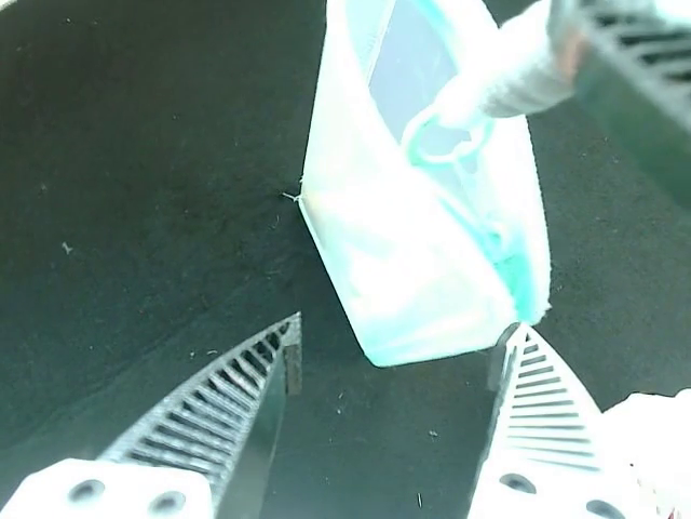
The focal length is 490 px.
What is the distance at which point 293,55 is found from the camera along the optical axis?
0.380m

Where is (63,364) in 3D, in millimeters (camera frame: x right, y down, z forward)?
(-191, 74, 333)

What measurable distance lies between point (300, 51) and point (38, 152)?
0.216 meters

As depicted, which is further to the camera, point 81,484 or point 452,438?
point 452,438

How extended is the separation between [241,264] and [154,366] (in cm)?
8.8

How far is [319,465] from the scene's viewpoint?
1.000ft

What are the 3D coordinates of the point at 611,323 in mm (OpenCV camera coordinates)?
(172, 44, 316)

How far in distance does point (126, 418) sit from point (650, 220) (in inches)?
14.66

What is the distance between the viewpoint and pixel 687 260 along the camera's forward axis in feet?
1.055

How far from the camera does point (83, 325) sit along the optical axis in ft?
1.111

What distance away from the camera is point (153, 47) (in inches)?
15.38

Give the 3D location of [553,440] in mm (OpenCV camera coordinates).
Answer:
(36, 32, 84)

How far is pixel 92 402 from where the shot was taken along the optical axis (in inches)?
12.80

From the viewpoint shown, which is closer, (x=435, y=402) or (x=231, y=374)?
(x=231, y=374)

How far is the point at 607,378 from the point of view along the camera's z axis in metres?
0.307

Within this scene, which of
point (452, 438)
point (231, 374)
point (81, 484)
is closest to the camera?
point (81, 484)

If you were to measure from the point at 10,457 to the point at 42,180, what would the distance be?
0.643 feet

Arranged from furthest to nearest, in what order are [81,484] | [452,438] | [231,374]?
[452,438] → [231,374] → [81,484]

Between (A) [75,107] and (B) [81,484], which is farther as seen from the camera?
(A) [75,107]

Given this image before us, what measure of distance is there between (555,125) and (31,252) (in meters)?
0.388

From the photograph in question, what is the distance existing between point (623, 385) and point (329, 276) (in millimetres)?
197

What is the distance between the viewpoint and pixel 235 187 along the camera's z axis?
356 millimetres

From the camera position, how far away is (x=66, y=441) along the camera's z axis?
0.320 metres
